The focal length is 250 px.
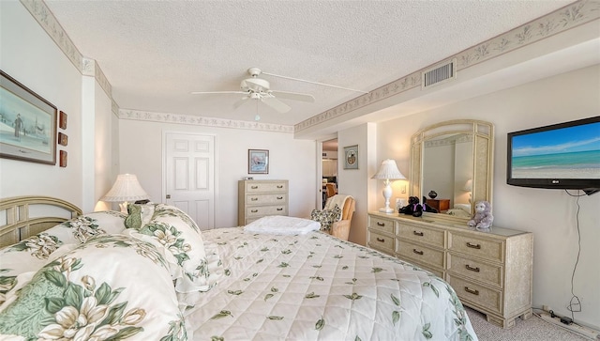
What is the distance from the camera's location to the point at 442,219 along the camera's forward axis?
2.83 metres

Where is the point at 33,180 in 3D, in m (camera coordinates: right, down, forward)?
(-1.55, 0.06, 1.44)

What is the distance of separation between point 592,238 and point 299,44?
276cm

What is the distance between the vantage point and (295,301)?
3.87 ft

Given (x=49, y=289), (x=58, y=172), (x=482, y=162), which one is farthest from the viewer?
(x=482, y=162)

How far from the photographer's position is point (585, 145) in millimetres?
1827

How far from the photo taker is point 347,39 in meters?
1.99

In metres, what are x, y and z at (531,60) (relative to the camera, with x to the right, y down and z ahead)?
(1.69, -0.80, 1.81)

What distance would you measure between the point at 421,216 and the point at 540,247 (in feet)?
3.43

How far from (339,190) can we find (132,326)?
3.96 metres

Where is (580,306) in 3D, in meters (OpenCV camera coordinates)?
(2.25, 1.09, 1.98)

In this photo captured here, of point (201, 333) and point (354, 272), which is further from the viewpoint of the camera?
point (354, 272)

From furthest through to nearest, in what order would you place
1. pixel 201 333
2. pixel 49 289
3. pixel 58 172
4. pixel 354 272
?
pixel 58 172, pixel 354 272, pixel 201 333, pixel 49 289

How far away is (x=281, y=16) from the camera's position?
66.6 inches

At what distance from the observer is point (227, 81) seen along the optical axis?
2844mm

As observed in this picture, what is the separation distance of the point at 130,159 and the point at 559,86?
17.8 ft

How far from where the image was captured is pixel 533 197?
7.35 feet

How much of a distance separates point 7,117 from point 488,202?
140 inches

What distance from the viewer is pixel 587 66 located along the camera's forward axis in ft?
6.27

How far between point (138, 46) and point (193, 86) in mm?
948

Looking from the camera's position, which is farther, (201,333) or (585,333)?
(585,333)

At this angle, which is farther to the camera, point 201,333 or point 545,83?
point 545,83

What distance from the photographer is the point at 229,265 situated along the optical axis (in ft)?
5.36
